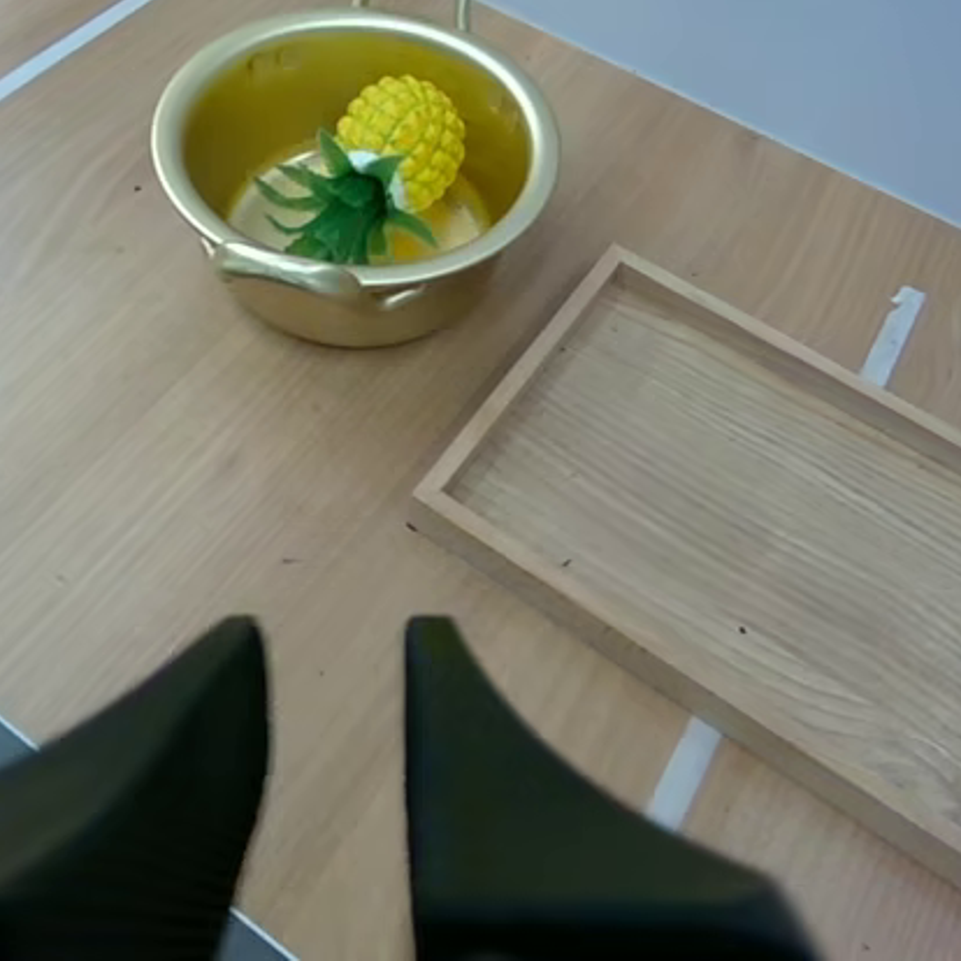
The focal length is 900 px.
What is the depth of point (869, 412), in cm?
38.2
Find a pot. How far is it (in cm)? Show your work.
Location: (249, 103)
Opposite edges: (276, 17), (458, 314)
Apparent span = sqrt((458 - 276)^2 + (314 - 17)^2) = 348 px
Actual span ≈ 16.0 cm
Distance from the camera = focal length * actual span / apparent span = 900 * 16.0 / 348 = 41.4 cm
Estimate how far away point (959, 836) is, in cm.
28.4
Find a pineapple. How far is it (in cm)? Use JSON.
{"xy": [393, 161], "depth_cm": 37.8}
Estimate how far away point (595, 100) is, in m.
0.501
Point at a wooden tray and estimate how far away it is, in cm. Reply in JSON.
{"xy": [913, 623], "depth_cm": 33.9}
